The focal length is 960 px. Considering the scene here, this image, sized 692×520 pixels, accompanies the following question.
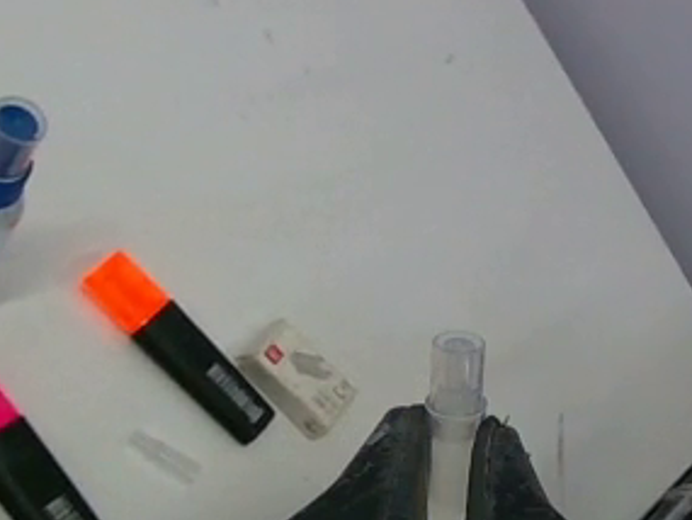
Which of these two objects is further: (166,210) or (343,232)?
(343,232)

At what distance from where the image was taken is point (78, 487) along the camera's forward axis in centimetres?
40.9

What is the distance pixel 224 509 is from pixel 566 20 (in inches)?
20.56

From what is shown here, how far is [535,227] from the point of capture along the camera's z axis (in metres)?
0.65

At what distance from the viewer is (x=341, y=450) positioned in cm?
48.5

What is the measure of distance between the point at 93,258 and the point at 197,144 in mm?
95

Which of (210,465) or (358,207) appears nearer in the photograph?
(210,465)

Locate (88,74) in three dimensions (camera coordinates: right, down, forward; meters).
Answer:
(-0.125, -0.091, 0.505)

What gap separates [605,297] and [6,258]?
39.9 centimetres

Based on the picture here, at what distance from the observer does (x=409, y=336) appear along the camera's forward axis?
1.785ft

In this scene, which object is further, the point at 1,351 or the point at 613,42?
the point at 613,42

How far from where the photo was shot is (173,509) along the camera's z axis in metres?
0.42

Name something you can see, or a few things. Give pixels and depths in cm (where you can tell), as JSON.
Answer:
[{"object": "white eraser", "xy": [302, 380], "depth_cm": 47.0}, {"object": "clear tube", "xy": [450, 370]}]

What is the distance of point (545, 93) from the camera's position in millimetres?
725

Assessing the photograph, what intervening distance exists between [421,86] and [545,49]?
15.8cm

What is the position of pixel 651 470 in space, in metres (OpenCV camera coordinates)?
(0.204, 0.140, 0.609)

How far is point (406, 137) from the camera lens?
0.62 meters

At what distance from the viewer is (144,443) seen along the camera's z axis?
17.03 inches
